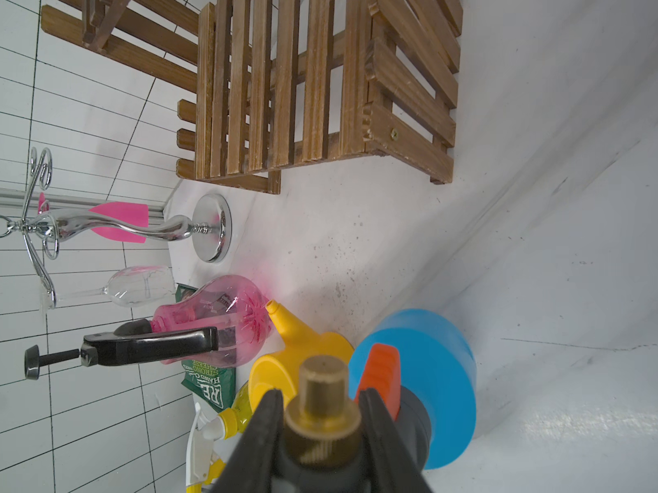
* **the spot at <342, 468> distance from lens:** 2.4 inches
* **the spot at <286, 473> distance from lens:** 2.3 inches
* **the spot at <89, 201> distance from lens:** 29.7 inches
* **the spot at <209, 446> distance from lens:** 12.9 inches
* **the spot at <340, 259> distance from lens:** 16.0 inches
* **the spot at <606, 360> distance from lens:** 9.1 inches
